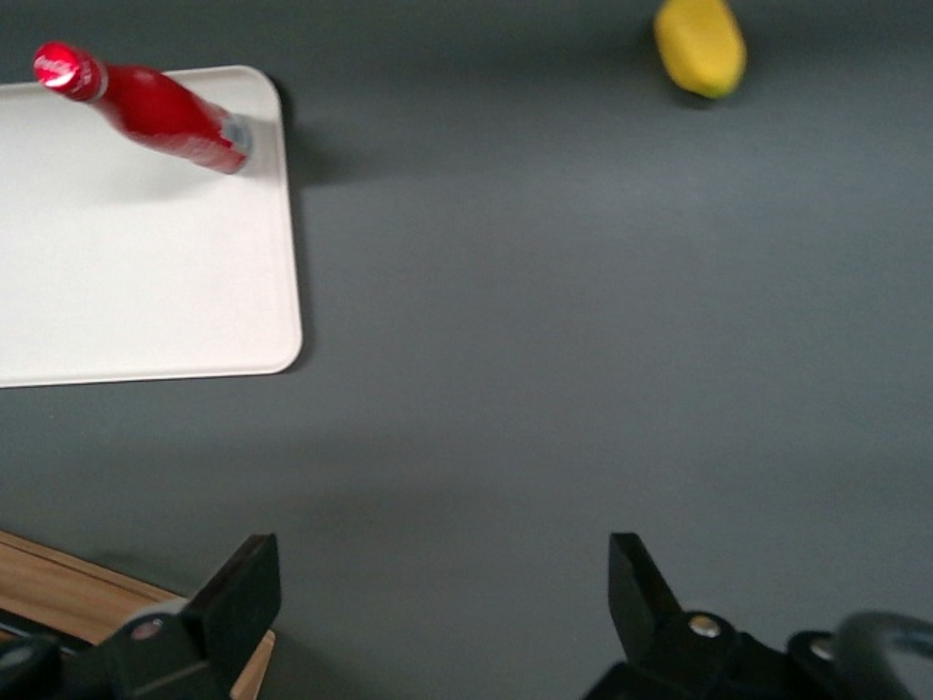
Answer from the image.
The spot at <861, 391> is 0.0 centimetres above the table.
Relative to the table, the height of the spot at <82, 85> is 17.9 centimetres.
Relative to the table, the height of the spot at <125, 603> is 3.2 centimetres.
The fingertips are 36.2 centimetres off the table.
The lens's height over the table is 50.7 centimetres.
